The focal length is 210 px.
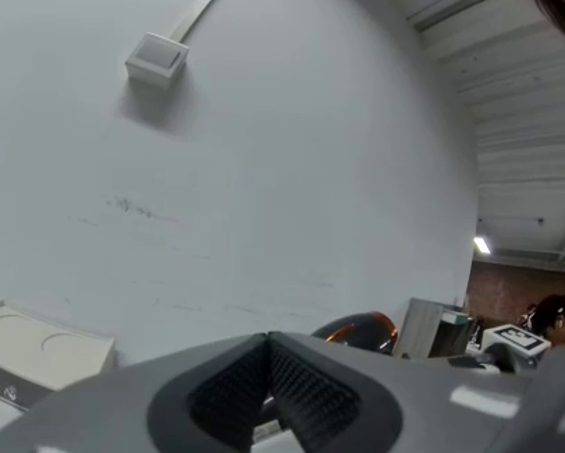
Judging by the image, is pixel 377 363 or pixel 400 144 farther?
pixel 400 144

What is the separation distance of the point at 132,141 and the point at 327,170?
16.56 inches

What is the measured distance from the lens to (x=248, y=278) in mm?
406

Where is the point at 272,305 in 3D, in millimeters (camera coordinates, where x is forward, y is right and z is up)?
(432, -20, -171)

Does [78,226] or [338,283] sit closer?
[78,226]

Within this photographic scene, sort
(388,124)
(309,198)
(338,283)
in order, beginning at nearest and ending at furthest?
1. (309,198)
2. (338,283)
3. (388,124)

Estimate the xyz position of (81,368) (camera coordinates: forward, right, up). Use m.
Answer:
(0.174, -0.269, -0.195)

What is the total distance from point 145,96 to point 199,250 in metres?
0.304

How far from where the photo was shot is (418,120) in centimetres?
76.4

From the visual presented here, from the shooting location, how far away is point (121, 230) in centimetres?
29.0

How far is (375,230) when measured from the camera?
598 mm

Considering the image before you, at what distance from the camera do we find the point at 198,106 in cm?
35.1

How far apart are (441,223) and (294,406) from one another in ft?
3.521

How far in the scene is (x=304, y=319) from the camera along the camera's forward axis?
47.6cm

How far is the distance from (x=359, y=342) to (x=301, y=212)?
30.0 centimetres

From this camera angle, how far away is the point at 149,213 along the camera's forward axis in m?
0.314

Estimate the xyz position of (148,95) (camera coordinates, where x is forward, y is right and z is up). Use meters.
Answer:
(0.304, -0.238, 0.245)

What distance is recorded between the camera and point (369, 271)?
590 millimetres

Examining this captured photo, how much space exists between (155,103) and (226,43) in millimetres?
221

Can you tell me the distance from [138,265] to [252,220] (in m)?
0.227

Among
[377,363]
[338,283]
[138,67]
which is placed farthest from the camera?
[338,283]

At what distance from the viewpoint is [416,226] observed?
730 mm

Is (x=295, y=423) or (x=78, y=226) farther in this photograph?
(x=78, y=226)
